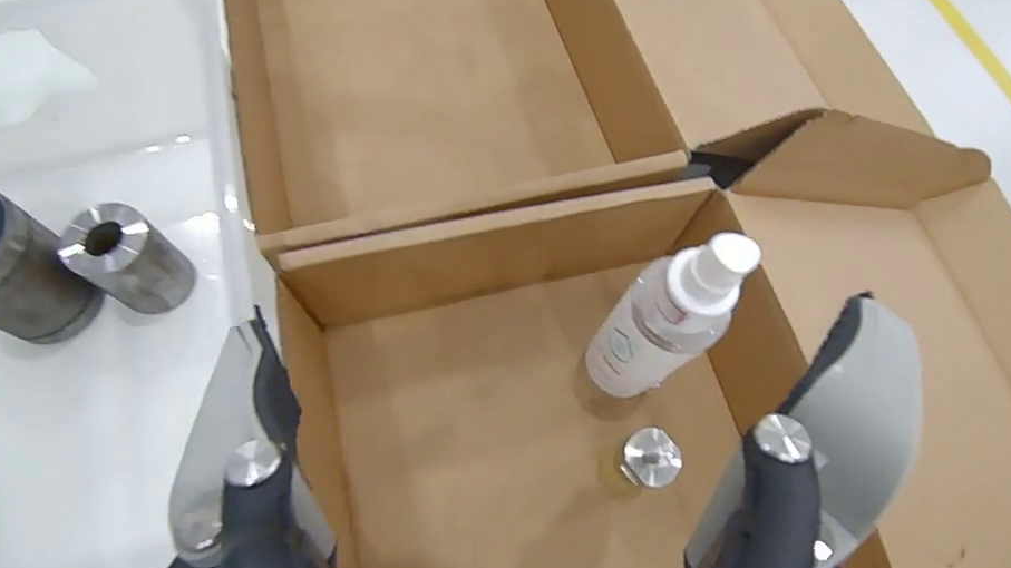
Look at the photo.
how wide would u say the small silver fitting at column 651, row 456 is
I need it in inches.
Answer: Around 1.1 inches.
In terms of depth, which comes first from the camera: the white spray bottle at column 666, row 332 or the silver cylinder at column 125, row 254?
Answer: The white spray bottle.
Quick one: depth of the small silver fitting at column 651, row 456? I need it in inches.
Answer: Around 9.1 inches.
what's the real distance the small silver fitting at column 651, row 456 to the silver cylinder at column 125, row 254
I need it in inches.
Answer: Around 10.0 inches.
